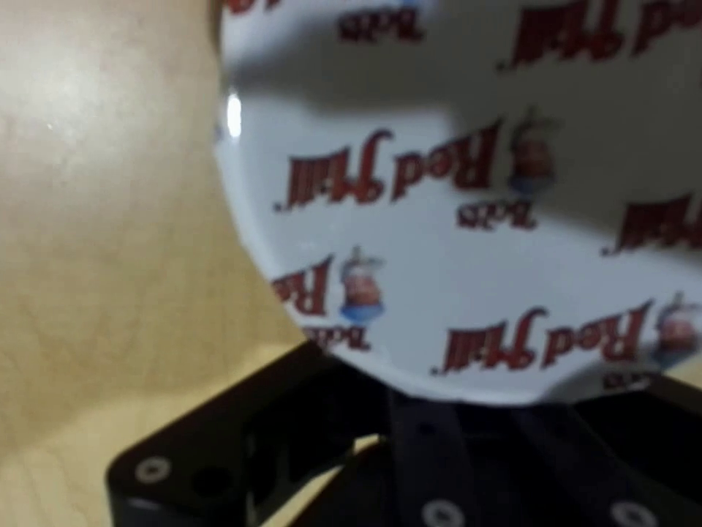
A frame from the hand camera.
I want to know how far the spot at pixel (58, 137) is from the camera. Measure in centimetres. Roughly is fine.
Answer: It's about 16 centimetres away.
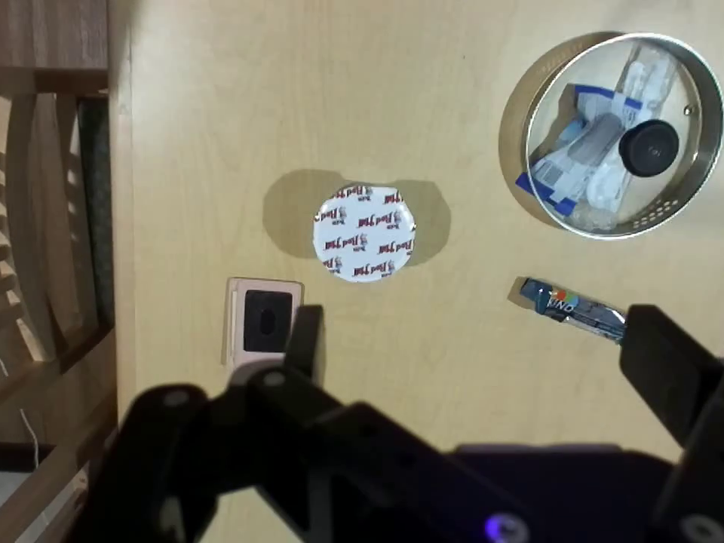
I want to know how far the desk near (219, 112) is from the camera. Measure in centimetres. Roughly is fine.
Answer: It's about 56 centimetres away.
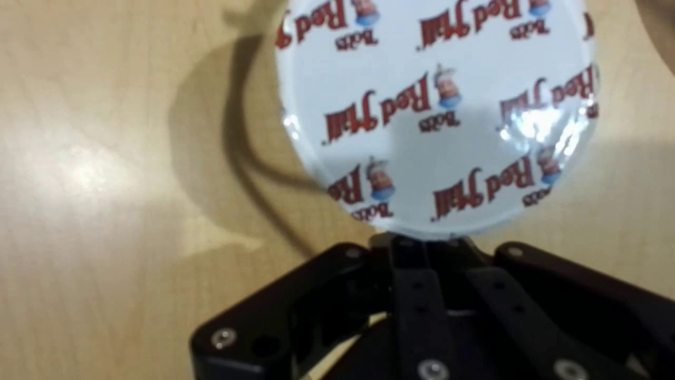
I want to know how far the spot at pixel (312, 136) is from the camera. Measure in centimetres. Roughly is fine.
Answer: It's about 10 centimetres away.
